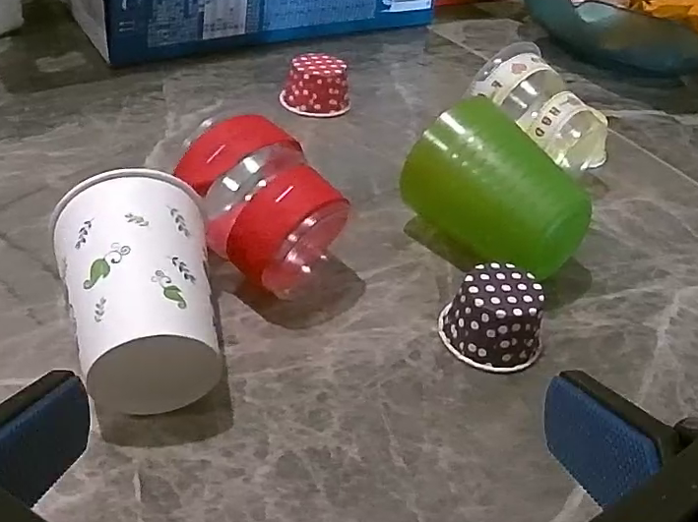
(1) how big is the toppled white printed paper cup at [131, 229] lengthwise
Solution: 0.099 metres
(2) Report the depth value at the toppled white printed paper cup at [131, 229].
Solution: 0.276 metres
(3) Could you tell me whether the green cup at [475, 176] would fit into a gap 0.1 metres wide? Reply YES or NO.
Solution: YES
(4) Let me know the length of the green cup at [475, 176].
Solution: 0.095 metres
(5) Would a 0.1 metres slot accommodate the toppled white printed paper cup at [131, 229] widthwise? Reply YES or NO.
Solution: YES
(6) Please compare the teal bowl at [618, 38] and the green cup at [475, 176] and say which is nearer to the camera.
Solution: The green cup
